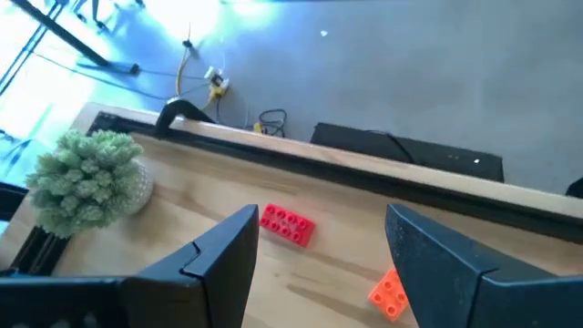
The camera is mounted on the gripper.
In a per-half count of items, which half's total, left or right, does the plant at x=82, y=182 not add to?
(1) right (2) left
-> (1) right
Would the claim that the red block at x=284, y=222 is smaller than the plant at x=82, y=182 be incorrect for the real objects?
(1) yes (2) no
-> (2) no
In 'from the camera, the plant at x=82, y=182 is on the ___ of the red block at x=284, y=222', which option is incorrect, right or left?
(1) left (2) right
-> (2) right
Which one, the red block at x=284, y=222 or the small orange studded plastic brick at x=387, y=296, is not the rightmost of the two?
(1) the small orange studded plastic brick (2) the red block
-> (2) the red block
Reading the photo as a north-up map, which of the small orange studded plastic brick at x=387, y=296 or the plant at x=82, y=182 would you reach first when walking in from its northern edge?
(1) the plant (2) the small orange studded plastic brick
-> (1) the plant
Shooting from very close at one fixed distance, which of the red block at x=284, y=222 or the plant at x=82, y=182 would need more photos stitched together to cover all of it?
(1) the red block (2) the plant
-> (2) the plant
